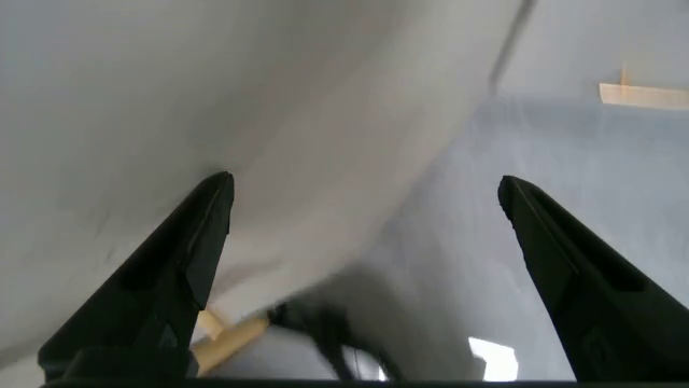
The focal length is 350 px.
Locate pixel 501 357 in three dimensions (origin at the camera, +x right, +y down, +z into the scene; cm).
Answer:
(28.9, 30.2, 64.9)

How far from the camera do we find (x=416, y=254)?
70.2 cm

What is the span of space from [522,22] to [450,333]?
53.5cm

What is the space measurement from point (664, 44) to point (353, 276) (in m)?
0.582

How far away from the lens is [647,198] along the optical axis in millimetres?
620

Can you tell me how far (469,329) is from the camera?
0.665 meters

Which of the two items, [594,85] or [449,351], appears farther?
[449,351]

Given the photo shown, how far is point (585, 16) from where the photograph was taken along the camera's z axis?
0.376 metres

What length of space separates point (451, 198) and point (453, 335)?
0.260 meters

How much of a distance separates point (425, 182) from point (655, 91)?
368 mm

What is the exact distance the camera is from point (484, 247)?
0.672 metres

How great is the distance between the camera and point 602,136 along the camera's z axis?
649mm

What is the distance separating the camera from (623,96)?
508mm

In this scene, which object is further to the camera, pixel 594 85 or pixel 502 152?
pixel 502 152

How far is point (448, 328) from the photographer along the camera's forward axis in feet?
2.212

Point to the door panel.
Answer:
(215, 87)

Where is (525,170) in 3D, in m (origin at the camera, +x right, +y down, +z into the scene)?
(0.346, -0.041, 0.673)

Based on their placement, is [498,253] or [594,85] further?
[498,253]
